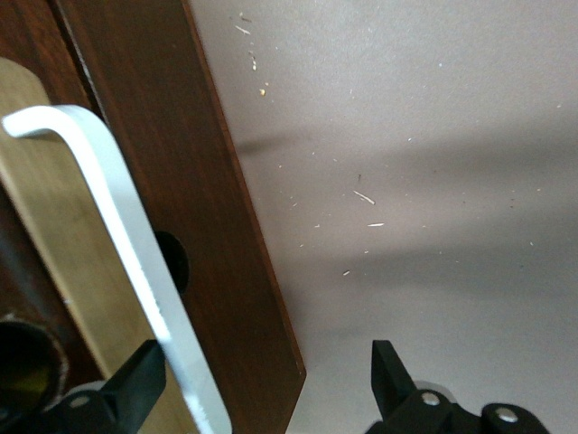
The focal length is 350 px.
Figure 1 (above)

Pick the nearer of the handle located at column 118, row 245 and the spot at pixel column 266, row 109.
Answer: Of the handle located at column 118, row 245 and the spot at pixel column 266, row 109, nearest the camera position is the handle located at column 118, row 245.
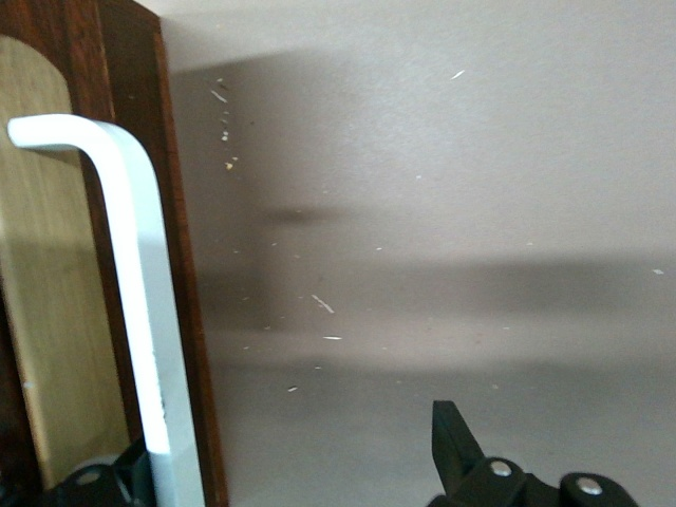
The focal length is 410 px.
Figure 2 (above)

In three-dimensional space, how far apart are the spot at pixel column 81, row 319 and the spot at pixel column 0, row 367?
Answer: distance from the spot at pixel column 81, row 319 to the spot at pixel column 0, row 367 is roughly 25 mm
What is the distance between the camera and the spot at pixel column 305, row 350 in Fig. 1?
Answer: In camera coordinates, the spot at pixel column 305, row 350 in Fig. 1 has a depth of 322 mm.
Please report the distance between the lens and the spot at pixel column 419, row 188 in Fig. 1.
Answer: The camera sees the spot at pixel column 419, row 188 in Fig. 1 at a depth of 240 mm.
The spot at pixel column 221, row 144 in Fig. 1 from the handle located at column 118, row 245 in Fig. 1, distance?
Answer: The direct distance between the spot at pixel column 221, row 144 in Fig. 1 and the handle located at column 118, row 245 in Fig. 1 works out to 150 mm.
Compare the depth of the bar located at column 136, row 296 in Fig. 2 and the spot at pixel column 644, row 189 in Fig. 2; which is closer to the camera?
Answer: Depth-wise, of the bar located at column 136, row 296 in Fig. 2 and the spot at pixel column 644, row 189 in Fig. 2, the nearer is the bar located at column 136, row 296 in Fig. 2.
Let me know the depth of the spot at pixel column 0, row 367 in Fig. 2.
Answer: Relative to the camera, the spot at pixel column 0, row 367 in Fig. 2 sits at a depth of 119 mm.
